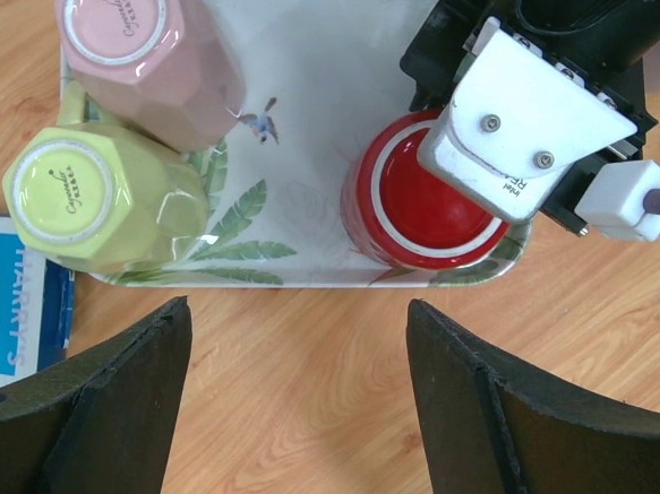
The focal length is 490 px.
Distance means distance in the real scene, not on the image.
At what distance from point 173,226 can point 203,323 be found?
0.09 m

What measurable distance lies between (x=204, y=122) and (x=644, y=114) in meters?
0.22

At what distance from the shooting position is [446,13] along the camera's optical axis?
226mm

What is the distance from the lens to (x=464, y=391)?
0.328ft

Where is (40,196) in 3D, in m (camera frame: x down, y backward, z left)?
(-0.023, -0.216, 0.133)

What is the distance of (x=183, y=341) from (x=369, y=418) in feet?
0.75

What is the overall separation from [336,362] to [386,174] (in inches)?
5.79

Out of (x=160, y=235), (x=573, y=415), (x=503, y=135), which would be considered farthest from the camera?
(x=160, y=235)

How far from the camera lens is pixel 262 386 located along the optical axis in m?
0.33

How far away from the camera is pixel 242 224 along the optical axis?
1.079 feet

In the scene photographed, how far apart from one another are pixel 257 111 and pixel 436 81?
0.16 meters

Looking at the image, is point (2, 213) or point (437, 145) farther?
point (2, 213)

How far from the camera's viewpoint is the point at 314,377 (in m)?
0.33

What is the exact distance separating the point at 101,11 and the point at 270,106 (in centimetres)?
13.0

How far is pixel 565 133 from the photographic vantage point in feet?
0.50

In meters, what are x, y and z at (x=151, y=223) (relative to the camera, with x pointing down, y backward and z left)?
(-0.012, -0.238, 0.089)

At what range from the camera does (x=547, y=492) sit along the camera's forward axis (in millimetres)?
68

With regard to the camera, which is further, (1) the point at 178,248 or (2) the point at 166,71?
(1) the point at 178,248

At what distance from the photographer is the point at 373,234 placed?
0.821 feet

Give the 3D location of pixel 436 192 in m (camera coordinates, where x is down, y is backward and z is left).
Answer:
(-0.026, -0.240, -0.051)

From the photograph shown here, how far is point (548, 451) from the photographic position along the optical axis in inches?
2.69

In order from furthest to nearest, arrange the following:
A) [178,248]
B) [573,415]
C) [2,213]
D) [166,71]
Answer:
[2,213]
[178,248]
[166,71]
[573,415]

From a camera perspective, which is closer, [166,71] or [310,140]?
[166,71]
